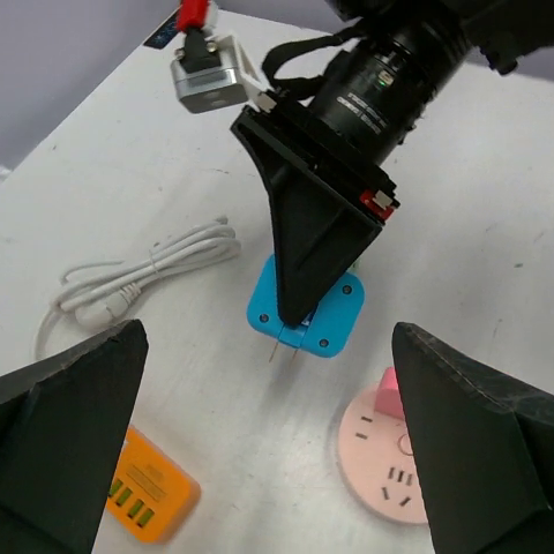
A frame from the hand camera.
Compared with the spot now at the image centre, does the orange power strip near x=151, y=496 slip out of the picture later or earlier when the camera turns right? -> earlier
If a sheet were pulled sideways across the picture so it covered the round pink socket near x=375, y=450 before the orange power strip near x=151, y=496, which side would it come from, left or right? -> right
